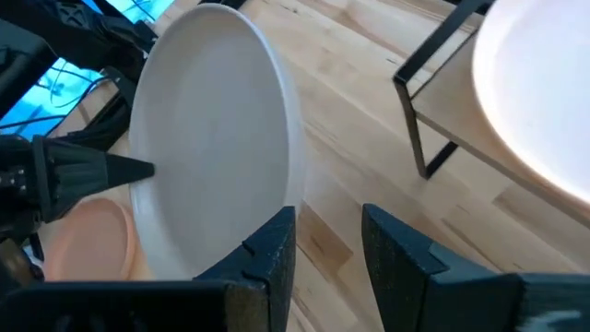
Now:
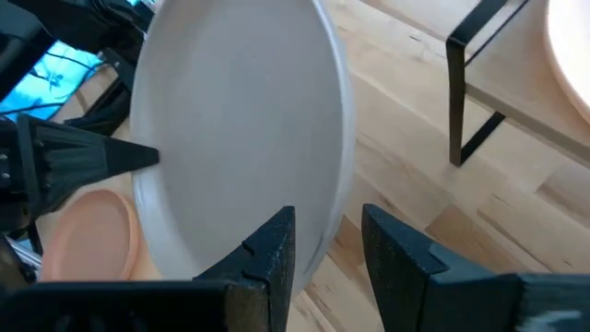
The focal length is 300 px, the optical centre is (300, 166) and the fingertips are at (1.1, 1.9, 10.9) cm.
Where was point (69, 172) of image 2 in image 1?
[76, 185]
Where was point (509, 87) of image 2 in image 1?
[449, 116]
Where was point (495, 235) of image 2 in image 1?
[457, 241]
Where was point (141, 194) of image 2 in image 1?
[138, 203]
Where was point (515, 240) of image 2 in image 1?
[474, 245]
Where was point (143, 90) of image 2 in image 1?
[142, 112]
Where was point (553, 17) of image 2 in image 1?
[478, 66]
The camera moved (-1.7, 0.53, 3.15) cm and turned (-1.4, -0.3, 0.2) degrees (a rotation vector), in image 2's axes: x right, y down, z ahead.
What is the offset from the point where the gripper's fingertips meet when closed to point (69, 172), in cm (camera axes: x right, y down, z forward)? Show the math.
Match in image 1: (76, 185)
Lens distortion: small, but the shift is too small to rely on once the turn is undone
Depth by eye ≈ 18.8 cm
Right of the camera ≈ -14.7 cm
Down from the camera ≈ 0.4 cm
From the fingertips = (right, down, depth) - fingertips = (-14.7, 0.4, 18.8) - (1.1, 1.9, 10.9) = (-15.8, -1.5, 7.9) cm
Would closing now pinch that exact spot? no
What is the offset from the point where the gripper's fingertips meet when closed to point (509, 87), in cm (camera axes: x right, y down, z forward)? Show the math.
Match in image 1: (449, 116)
Lens distortion: small
Corrected for the turn = (449, 116) rotated by (1.4, 0.3, -0.2) degrees = (451, 108)
Disparity in x = 451 - 509 = -58 px
Pixels from centre = 451 - 300 = 151 px
Depth = (focal length · move right - pixels from centre · move ahead) / disparity = (300 · (-1.7) - 151 · 3.15) / (-58) = (-510 - 475.65) / (-58) = -985.65 / (-58) = 17.0 cm
Right of the camera ≈ 12.0 cm
Down from the camera ≈ -4.6 cm
From the fingertips = (right, down, depth) - fingertips = (12.0, -4.6, 17.0) - (1.1, 1.9, 10.9) = (10.9, -6.5, 6.1) cm
Would closing now pinch that exact spot? no
